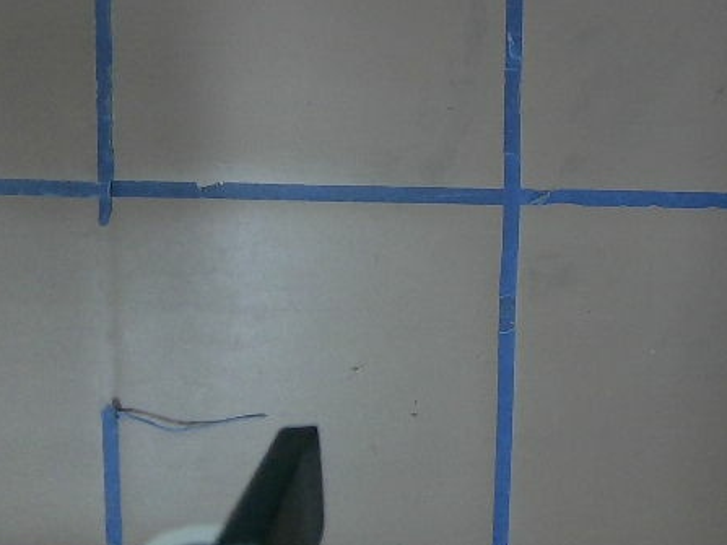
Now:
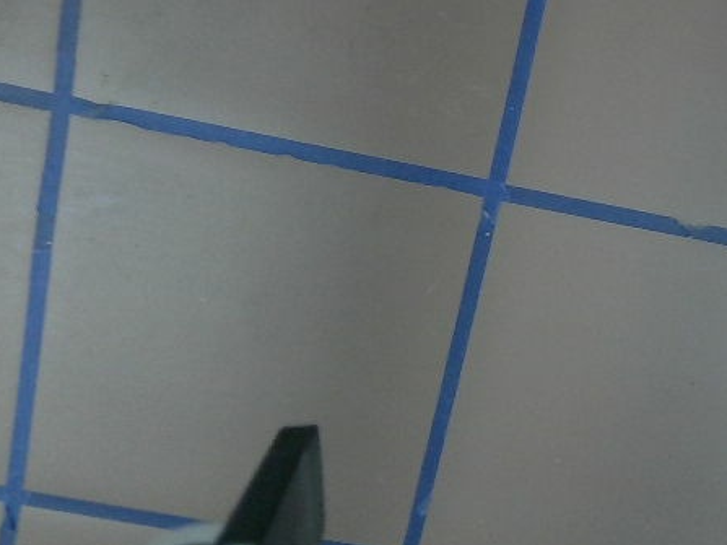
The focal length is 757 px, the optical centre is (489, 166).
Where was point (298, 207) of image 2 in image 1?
[726, 251]
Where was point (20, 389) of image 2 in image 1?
[495, 462]
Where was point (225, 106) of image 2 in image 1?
[652, 173]
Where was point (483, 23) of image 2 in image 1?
out of view
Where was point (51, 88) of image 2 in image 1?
[502, 185]
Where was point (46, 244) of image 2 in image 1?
[508, 324]
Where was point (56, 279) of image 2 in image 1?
[519, 354]
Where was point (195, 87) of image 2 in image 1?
[625, 160]
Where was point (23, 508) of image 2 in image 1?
out of view
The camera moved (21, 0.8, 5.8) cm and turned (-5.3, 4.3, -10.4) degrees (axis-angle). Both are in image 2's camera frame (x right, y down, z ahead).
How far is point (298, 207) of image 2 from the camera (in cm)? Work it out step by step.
Match in image 1: (726, 251)
Lens distortion: small
Without the rotation = (726, 251) rotated by (5.3, -4.3, 10.4) degrees = (651, 215)
Shift in x = 651 - 298 = 353 px
Pixels from centre = 651 - 489 = 162 px
Depth = (focal length * move right - pixels from centre * move ahead) / shift = (757 * 21 - 162 * 5.8) / 353 = (15897 - 939.6) / 353 = 14957.4 / 353 = 42.4 cm
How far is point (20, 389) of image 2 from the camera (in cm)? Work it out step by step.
Match in image 1: (495, 462)
Lens distortion: small
Without the rotation = (495, 462) rotated by (5.3, -4.3, 10.4) degrees = (393, 377)
Shift in x = 393 - 20 = 373 px
Pixels from centre = 393 - 489 = -96 px
Depth = (focal length * move right - pixels from centre * move ahead) / shift = (757 * 21 - (-96) * 5.8) / 373 = (15897 - (-556.8)) / 373 = 16453.8 / 373 = 44.1 cm
